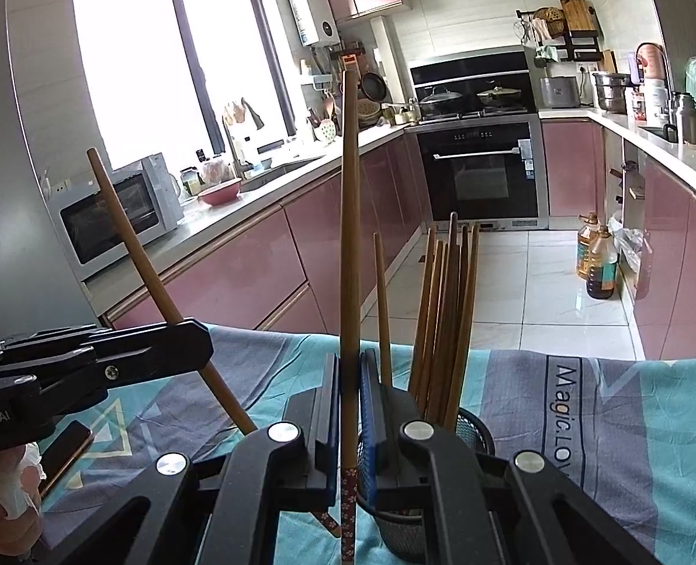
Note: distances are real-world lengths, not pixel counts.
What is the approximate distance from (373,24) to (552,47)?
4.434 feet

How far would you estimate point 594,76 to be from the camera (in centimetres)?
134.8

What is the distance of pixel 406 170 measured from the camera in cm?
223.6

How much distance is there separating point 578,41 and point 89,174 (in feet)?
9.62

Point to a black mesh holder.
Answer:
(467, 432)

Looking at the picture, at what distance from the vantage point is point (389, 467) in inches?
2.87

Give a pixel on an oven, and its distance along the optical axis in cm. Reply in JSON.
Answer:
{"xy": [484, 169], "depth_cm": 207.8}

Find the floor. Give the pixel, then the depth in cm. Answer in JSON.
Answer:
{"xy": [556, 285], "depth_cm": 157.6}

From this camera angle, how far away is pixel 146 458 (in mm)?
333

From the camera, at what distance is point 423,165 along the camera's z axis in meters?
2.24

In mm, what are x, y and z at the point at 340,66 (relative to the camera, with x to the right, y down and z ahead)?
(-56, -1636, 2368)

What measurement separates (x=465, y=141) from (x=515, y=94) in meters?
0.49

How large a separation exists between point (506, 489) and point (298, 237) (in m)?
1.25

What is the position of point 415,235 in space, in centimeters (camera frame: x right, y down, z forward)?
(46.0, -31.6, 239.5)

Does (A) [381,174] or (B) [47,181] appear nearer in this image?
(B) [47,181]

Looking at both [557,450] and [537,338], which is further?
[537,338]

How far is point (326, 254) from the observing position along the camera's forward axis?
4.745 feet

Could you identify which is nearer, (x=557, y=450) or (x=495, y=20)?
(x=557, y=450)

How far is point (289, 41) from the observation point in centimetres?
196.9

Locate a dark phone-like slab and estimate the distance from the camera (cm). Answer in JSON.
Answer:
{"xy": [66, 450], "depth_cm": 34.1}

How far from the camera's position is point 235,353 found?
1.576 ft
